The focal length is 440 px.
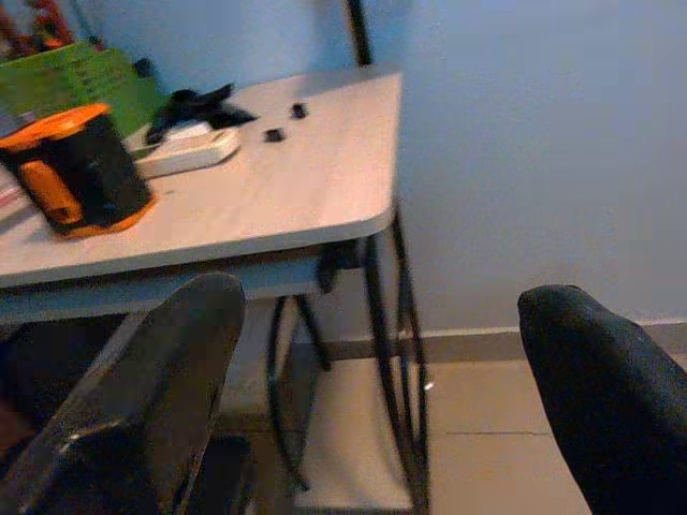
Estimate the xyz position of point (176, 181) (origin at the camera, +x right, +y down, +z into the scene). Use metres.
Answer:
(-0.185, -0.081, 0.474)

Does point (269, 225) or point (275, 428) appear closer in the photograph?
point (269, 225)

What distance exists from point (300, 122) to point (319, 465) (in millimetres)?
695

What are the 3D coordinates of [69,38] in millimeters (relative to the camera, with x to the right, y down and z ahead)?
(-370, -291, 580)

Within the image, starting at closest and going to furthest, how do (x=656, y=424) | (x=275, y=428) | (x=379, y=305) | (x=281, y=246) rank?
(x=656, y=424), (x=281, y=246), (x=379, y=305), (x=275, y=428)

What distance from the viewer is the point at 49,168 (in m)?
0.360

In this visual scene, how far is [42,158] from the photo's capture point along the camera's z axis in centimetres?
35.4

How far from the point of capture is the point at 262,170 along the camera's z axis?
0.448 m

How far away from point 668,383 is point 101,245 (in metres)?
0.418

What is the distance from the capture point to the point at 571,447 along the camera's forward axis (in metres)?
0.080

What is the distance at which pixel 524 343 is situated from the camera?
10.2cm

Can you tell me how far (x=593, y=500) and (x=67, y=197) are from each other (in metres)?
0.423

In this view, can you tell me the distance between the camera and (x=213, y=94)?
58.0 centimetres

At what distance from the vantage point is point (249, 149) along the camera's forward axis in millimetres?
510

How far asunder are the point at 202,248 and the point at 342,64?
0.468m

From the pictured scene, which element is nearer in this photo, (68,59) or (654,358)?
(654,358)

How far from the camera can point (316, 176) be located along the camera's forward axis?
401 millimetres

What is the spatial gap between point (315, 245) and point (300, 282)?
1.44 inches

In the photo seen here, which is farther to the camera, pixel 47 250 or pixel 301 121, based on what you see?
pixel 301 121

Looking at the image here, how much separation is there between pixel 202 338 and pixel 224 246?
0.283 m

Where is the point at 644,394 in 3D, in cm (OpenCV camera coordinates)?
(4.2, 2.0, 6.2)

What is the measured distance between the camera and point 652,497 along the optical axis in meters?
0.061

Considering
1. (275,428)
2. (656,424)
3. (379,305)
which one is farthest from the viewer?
(275,428)
